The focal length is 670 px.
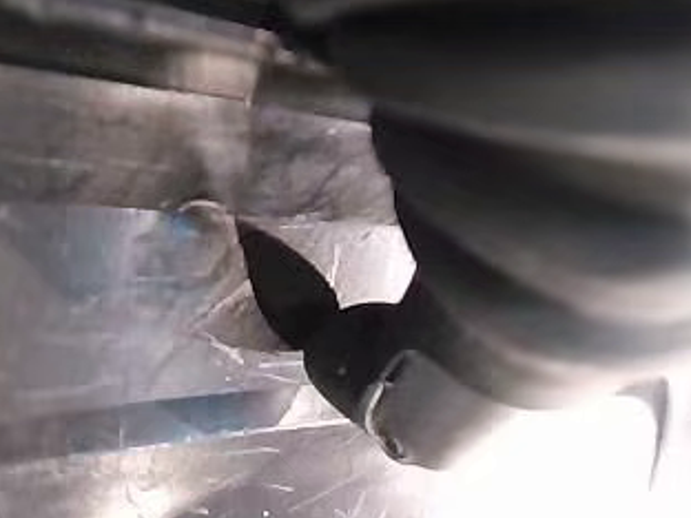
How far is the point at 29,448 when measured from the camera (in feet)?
0.265

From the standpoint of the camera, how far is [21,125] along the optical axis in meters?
0.078

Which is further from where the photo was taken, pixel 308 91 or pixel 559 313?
pixel 308 91

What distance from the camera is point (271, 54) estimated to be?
0.272 ft

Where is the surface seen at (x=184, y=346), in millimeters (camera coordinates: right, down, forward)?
(-23, 12, 93)

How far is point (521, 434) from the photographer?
80 millimetres

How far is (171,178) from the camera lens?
8.8 centimetres

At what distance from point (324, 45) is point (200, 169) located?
2.7 centimetres

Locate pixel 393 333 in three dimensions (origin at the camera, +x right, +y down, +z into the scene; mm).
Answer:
(6, 9, 81)

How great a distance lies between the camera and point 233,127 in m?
0.088

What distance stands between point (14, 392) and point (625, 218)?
7.1 centimetres

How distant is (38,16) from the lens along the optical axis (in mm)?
72

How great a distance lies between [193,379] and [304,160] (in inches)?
1.35

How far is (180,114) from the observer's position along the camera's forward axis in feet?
0.276

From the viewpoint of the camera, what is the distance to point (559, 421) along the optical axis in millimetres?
146

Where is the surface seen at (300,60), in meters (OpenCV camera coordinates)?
(-0.006, -0.023, 0.084)

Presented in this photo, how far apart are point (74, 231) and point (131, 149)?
1.3cm

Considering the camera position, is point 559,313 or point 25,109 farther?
point 25,109

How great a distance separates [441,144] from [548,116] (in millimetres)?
11

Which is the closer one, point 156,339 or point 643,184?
point 643,184

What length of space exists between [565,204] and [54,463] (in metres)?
0.069
